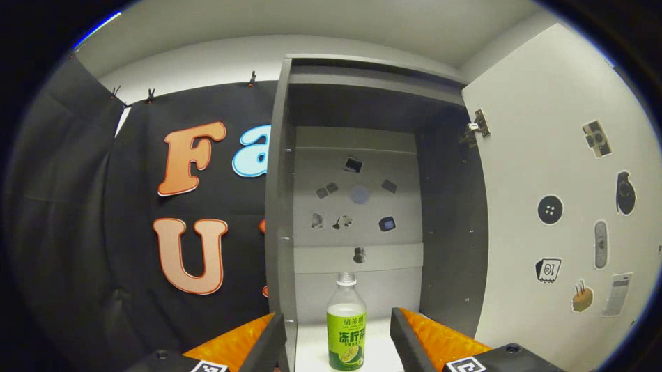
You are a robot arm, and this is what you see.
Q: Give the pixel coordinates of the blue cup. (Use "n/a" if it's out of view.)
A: n/a
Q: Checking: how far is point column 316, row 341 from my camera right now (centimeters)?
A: 35.8 centimetres, roughly.
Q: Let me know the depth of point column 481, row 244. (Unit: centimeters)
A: Approximately 31.9 centimetres.
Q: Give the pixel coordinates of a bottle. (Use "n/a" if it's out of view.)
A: column 346, row 325
